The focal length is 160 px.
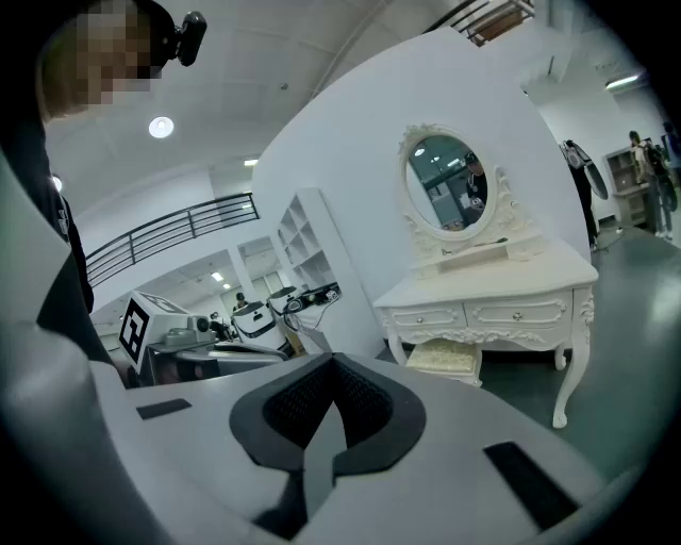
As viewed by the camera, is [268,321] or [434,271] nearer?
[434,271]

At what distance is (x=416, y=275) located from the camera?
3.060ft

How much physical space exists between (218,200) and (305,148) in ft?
9.35

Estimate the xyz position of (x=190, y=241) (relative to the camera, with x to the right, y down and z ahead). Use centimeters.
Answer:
(-304.1, -62.8, 256.2)

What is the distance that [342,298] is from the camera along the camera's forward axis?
146.4 cm

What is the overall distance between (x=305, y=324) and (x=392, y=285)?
905 mm

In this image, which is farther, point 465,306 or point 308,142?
point 308,142

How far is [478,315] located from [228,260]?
13.492 ft

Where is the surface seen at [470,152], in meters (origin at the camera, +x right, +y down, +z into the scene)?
(0.645, -0.588, 0.552)

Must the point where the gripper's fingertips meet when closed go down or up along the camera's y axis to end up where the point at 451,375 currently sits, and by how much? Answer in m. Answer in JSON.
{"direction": "down", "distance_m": 0.430}

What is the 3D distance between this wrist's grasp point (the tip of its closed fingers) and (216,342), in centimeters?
16.4

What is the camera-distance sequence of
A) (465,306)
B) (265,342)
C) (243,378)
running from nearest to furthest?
1. (243,378)
2. (465,306)
3. (265,342)

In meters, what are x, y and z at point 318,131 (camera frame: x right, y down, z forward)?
(-0.199, -1.313, 1.217)

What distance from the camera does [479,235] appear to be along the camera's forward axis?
2.173ft

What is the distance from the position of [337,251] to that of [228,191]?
3796mm

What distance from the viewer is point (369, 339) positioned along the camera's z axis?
5.163 feet

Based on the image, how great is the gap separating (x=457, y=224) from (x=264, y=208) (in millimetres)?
3125

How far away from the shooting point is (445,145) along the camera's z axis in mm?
623

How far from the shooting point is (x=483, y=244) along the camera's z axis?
65.5 centimetres

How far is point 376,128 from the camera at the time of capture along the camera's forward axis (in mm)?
849

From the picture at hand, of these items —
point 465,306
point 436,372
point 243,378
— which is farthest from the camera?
point 436,372

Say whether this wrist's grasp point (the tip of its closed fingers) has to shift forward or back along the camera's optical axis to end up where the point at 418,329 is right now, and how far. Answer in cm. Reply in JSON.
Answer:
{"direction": "forward", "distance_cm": 61.3}

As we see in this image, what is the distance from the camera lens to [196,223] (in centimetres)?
265.7

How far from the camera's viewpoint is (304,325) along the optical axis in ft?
5.19

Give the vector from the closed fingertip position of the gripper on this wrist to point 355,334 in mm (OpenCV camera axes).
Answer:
(161, 557, 1385)

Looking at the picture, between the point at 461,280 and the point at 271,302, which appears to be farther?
the point at 271,302

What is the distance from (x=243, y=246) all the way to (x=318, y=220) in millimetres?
2619
